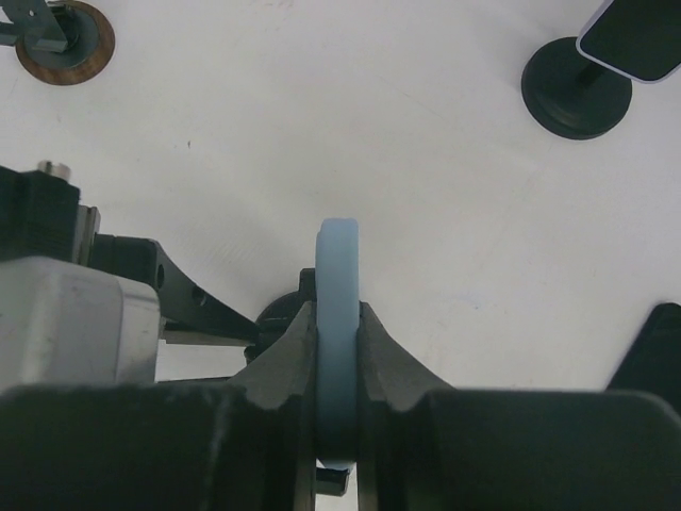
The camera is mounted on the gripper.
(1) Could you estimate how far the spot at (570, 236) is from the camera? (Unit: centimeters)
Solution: 40.9 centimeters
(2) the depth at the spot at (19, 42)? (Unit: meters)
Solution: 0.407 meters
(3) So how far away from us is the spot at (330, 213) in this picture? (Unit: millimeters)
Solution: 401 millimeters
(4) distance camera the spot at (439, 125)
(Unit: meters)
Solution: 0.424 meters
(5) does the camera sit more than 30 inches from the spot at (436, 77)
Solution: no
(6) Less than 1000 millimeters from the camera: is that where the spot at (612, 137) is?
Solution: yes
